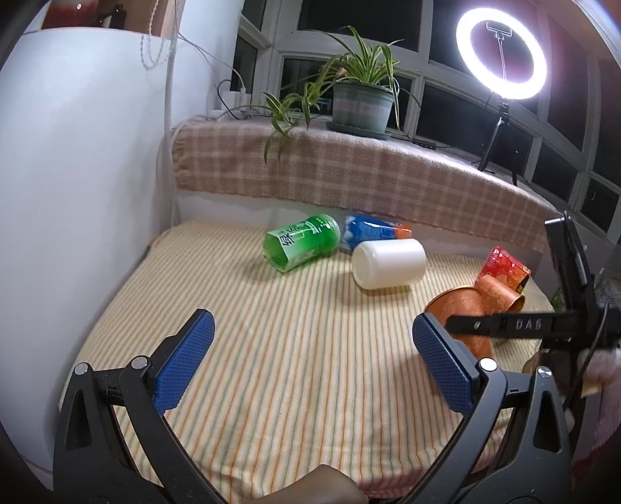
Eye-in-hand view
Planning a pinch grasp on the green bottle: how wide is it in m? No need to be exact. Format: JSON Answer: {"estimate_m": 0.06}
Tell me the distance from the camera to the copper cup near 501,298. Answer in m. No need to be exact. Format: JSON Answer: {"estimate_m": 0.28}
How long is the green bottle physically in m? No need to be exact. Format: JSON Answer: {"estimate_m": 0.13}
